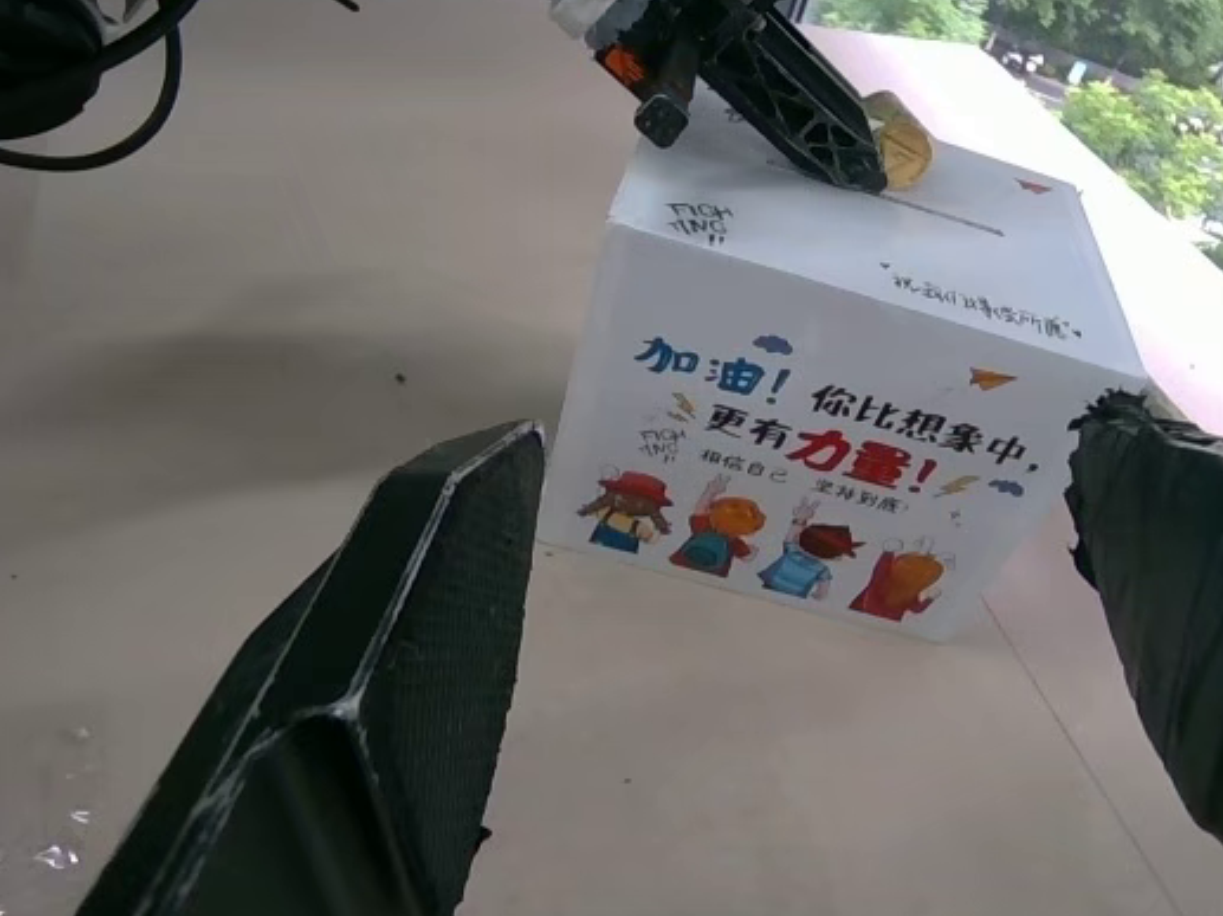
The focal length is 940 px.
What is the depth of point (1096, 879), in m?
0.33
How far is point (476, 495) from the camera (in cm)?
7.9
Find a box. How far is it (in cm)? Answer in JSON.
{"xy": [831, 386], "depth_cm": 30.6}
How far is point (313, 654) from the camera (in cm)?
6.1
